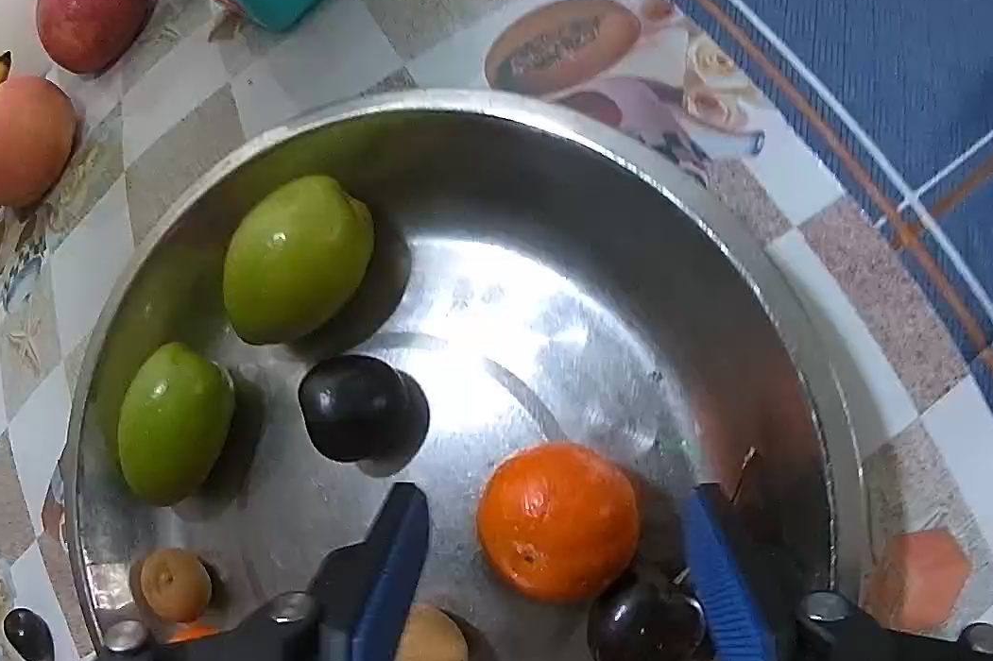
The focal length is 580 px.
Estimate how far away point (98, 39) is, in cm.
20.8
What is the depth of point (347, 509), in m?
0.156
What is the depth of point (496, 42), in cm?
17.5
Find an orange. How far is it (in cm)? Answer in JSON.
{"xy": [556, 515], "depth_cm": 11.3}
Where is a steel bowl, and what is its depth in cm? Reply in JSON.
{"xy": [556, 284], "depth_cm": 15.3}
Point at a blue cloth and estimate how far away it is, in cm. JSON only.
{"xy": [903, 20], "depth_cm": 15.1}
